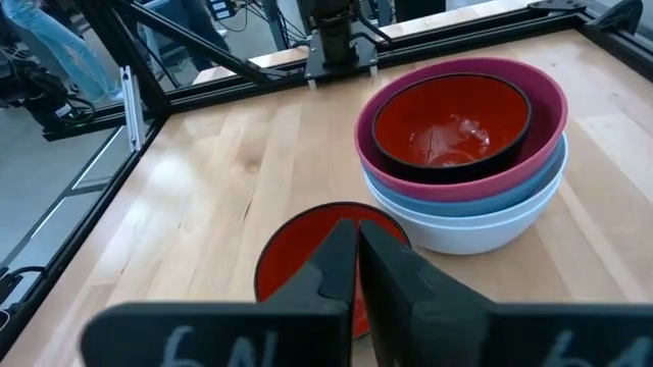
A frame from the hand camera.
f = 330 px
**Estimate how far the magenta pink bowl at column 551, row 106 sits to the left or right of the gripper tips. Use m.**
right by 0.148 metres

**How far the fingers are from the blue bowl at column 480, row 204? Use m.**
0.136 metres

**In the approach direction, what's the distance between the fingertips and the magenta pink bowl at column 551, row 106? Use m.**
0.138 metres

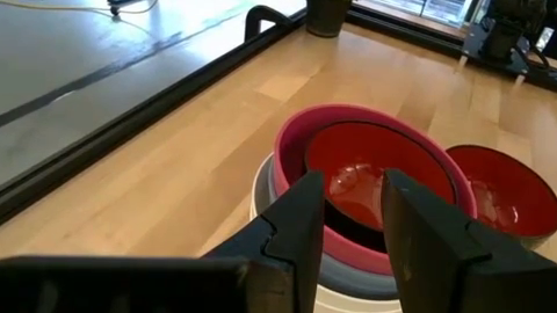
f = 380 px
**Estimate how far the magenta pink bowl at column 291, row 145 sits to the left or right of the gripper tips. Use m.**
left by 0.031 metres

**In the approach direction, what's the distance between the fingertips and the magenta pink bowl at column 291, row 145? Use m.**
0.155 metres

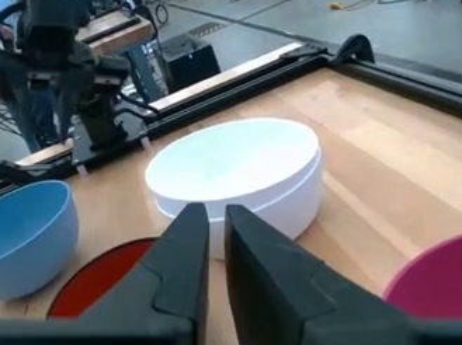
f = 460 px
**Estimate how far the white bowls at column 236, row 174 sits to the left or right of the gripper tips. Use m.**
right by 0.050 metres

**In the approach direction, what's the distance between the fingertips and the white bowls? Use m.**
0.340 metres

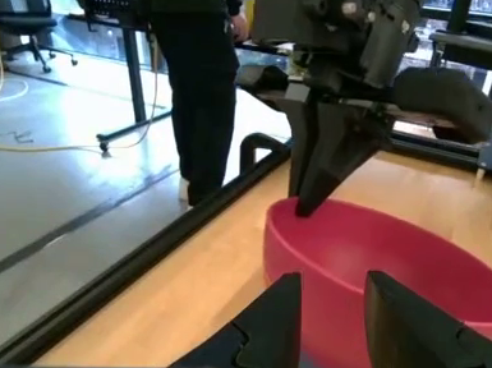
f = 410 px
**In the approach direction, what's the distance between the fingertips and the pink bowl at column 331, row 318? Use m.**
0.065 metres

